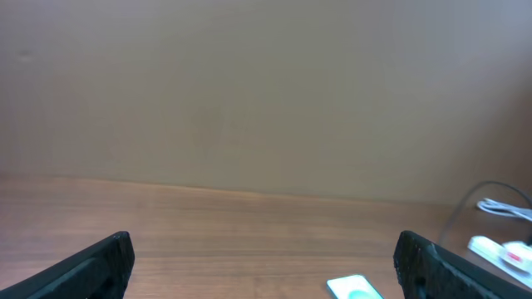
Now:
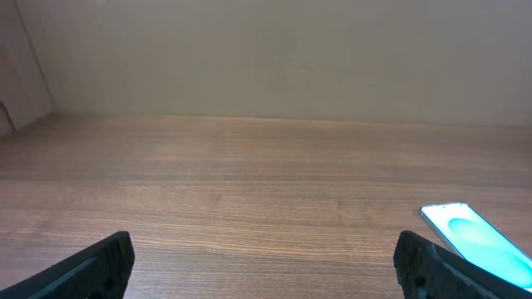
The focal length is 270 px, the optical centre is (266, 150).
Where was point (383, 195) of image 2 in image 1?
[296, 270]
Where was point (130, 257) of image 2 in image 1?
on the gripper
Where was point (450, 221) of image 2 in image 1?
[350, 294]
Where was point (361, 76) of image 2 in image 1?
[281, 155]
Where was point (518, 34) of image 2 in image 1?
[394, 132]
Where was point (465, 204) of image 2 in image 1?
[362, 276]
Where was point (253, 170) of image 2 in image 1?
[174, 245]
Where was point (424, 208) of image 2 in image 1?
[330, 282]
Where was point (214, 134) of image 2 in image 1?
[136, 203]
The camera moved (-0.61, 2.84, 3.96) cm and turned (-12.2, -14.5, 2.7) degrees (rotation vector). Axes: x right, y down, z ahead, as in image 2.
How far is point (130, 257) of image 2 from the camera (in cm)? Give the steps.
In image 1: it moves with the camera, so can't triangulate
Depth by eye ≈ 9.3 cm
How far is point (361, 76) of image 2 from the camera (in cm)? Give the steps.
In image 1: (281, 155)
Lens distortion: small
Corrected for the turn = (281, 155) rotated by (12.2, 14.5, -2.7) degrees = (352, 93)
Shift in y = 93 − 76 = 17 px
Pixels from centre = 93 − 150 = -57 px
Depth = (focal length × move down − pixels from centre × move ahead) ÷ shift = (270 × 2.84 − (-57) × 3.96) ÷ 17 = (766.8 − (-225.72)) ÷ 17 = 992.52 ÷ 17 = 58.4 cm
